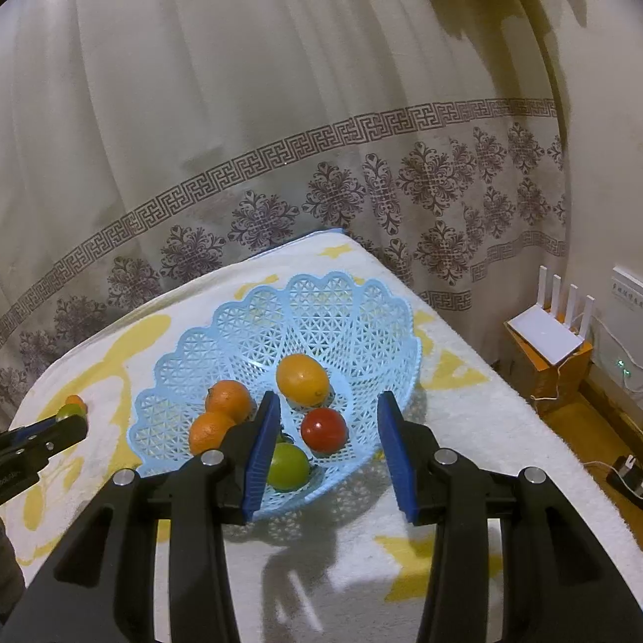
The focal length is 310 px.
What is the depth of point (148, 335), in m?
0.430
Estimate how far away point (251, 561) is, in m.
0.134
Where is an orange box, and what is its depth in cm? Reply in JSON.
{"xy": [545, 381], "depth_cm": 67.7}
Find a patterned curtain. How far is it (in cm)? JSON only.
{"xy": [280, 172], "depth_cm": 51.2}
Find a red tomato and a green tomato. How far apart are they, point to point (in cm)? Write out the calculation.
Red tomato: pixel (324, 429), depth ≈ 17.5 cm
Green tomato: pixel (287, 466), depth ≈ 14.9 cm
Difference in the image plane ≈ 2.3 cm
Depth difference = 17.5 - 14.9 = 2.6 cm
Total distance = sqrt(difference in the image plane^2 + depth difference^2) = sqrt(2.3^2 + 2.6^2) = 3.5 cm
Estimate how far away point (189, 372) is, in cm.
24.9
